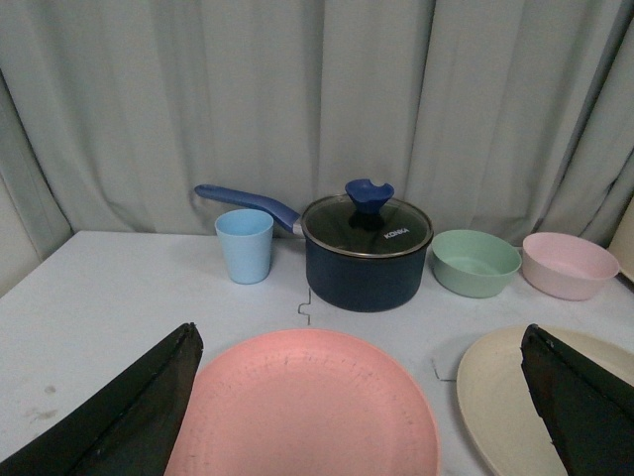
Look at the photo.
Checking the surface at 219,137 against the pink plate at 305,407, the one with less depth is the pink plate at 305,407.
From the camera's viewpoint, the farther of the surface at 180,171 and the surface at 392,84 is the surface at 180,171.
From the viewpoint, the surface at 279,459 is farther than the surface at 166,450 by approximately 248 mm.
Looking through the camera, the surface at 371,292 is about 484 mm away.
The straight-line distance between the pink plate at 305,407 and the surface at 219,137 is 363 mm.
